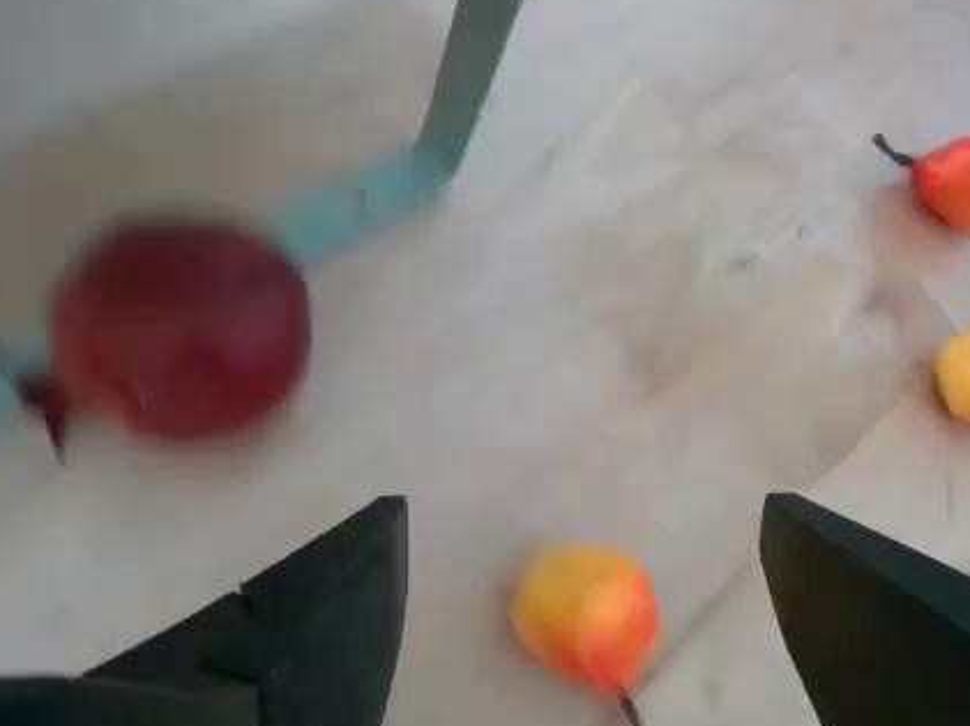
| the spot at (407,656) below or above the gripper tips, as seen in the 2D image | below |
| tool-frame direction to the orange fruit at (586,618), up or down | down |
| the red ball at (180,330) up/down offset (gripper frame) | up 2.2 centimeters |
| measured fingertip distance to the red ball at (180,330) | 7.5 centimeters |
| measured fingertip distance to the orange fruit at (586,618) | 4.8 centimeters |
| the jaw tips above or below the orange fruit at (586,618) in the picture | above |
